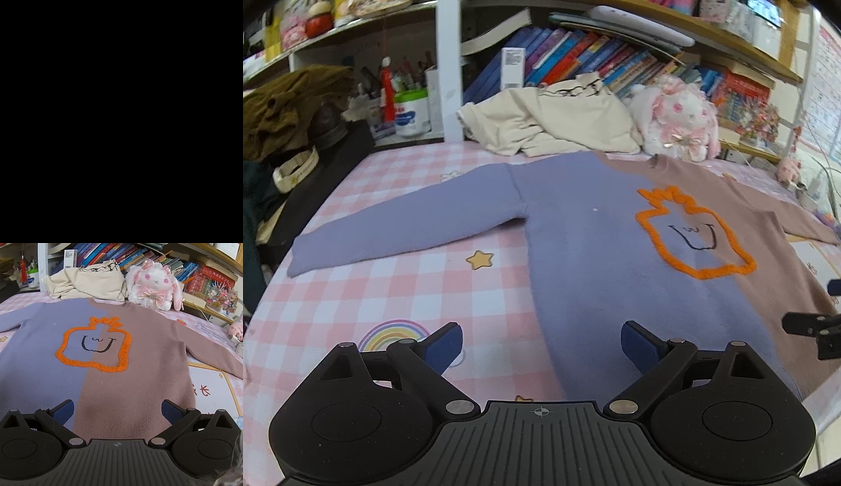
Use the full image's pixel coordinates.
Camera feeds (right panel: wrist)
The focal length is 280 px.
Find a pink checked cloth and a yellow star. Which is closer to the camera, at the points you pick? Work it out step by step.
Pink checked cloth: at (400, 288), depth ≈ 22.6 cm
Yellow star: at (479, 259), depth ≈ 26.0 cm
Comparison: 22.6 < 26.0
Closer to the camera: pink checked cloth
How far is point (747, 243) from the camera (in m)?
0.297
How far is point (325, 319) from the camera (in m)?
0.190
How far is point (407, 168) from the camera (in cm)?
40.9
